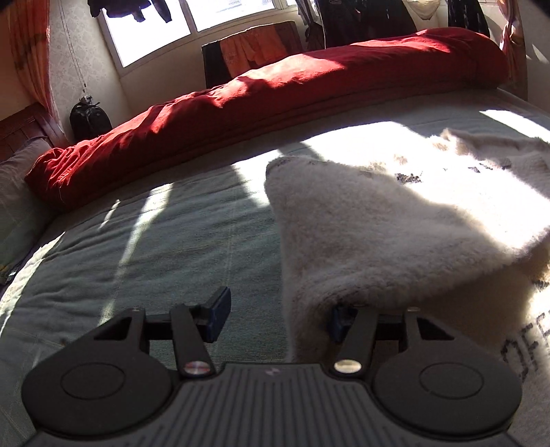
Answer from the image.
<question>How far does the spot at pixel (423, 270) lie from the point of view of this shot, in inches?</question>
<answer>4.4 inches</answer>
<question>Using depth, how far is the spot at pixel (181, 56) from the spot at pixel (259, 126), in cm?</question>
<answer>189.3 centimetres</answer>
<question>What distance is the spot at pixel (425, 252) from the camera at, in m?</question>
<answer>0.120 metres</answer>
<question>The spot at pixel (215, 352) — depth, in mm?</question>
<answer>179 millimetres</answer>
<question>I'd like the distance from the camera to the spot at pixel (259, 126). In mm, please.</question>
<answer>550 millimetres</answer>
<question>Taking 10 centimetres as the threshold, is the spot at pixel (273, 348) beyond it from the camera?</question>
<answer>Yes</answer>
